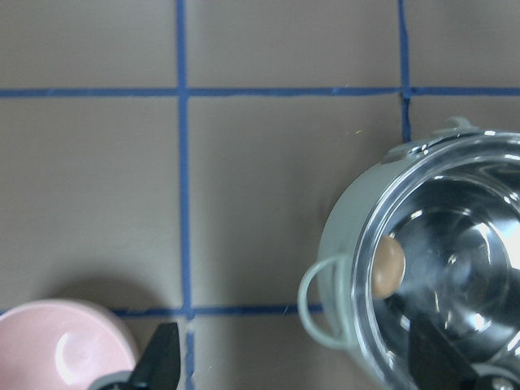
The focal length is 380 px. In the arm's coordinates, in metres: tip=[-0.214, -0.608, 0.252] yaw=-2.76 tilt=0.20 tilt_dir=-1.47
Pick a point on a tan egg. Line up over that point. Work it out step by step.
Tan egg: at (388, 264)
Where the gripper would land: (263, 268)
Offset right in the picture: about 0.106 m
Offset up in the picture: about 0.009 m
Picture right, in the arm's axes = (cos(yaw), sin(yaw)) = (cos(-2.76), sin(-2.76)) = (-0.928, -0.372)
Picture up, in the arm's axes = (-sin(yaw), cos(yaw)) = (0.372, -0.928)
Move = offset right * picture right + offset up * picture up = 0.106 * (-0.928, -0.372) + 0.009 * (0.372, -0.928) = (-0.095, -0.048) m
New position = tip + move = (-0.214, -0.608) + (-0.095, -0.048) = (-0.309, -0.656) m
Length of the move = sqrt((-0.095)^2 + (-0.048)^2) = 0.106 m
Lined up before the move (within 0.02 m)? 0.106 >= 0.02, so no
